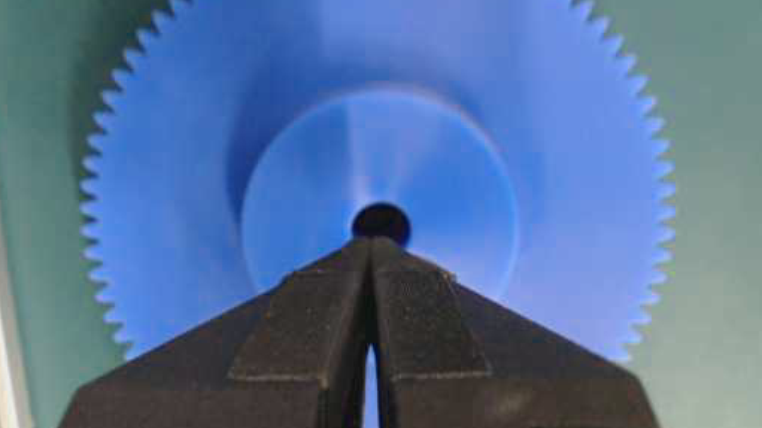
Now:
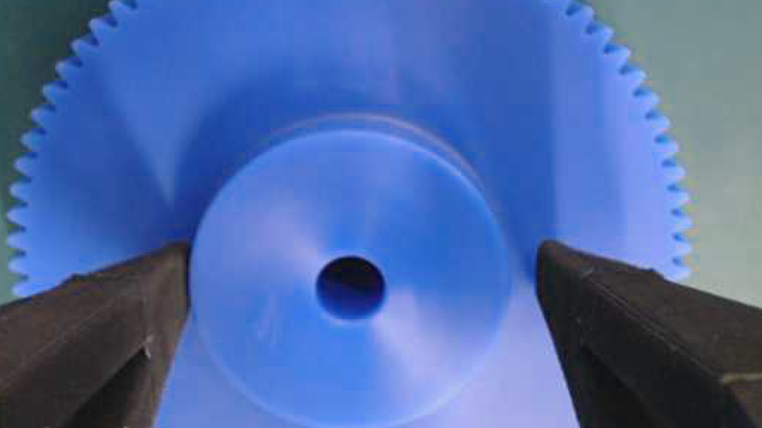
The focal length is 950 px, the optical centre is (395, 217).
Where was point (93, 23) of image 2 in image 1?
[155, 17]
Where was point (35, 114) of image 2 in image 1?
[106, 96]
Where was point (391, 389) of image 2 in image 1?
hidden
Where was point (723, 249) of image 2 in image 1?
[701, 208]
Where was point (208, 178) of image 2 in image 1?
[257, 143]
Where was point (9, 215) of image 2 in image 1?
[83, 186]
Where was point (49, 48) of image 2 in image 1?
[115, 40]
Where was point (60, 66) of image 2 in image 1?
[127, 53]
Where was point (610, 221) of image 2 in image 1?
[601, 175]
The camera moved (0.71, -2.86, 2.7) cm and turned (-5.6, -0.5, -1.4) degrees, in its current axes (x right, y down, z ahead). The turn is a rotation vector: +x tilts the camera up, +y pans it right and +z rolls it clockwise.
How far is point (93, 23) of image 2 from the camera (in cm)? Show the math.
In image 1: (155, 17)
Lens distortion: small
Without the rotation = (155, 17) rotated by (5.6, 0.5, 1.4) degrees = (164, -88)
Parallax in y = -88 − 23 = -111 px
Pixels from centre = -88 − 217 = -305 px
Depth = (focal length × move down − pixels from centre × move ahead) / parallax = (950 × (-2.86) − (-305) × 2.7) / (-111) = (-2717 − (-823.5)) / (-111) = -1893.5 / (-111) = 17.1 cm
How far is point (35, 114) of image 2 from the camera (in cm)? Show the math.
In image 1: (106, 96)
Lens distortion: small
Without the rotation = (106, 96) rotated by (5.6, 0.5, 1.4) degrees = (114, -6)
Parallax in y = -6 − 114 = -120 px
Pixels from centre = -6 − 217 = -223 px
Depth = (focal length × move down − pixels from centre × move ahead) / parallax = (950 × (-2.86) − (-223) × 2.7) / (-120) = (-2717 − (-602.1)) / (-120) = -2114.9 / (-120) = 17.6 cm
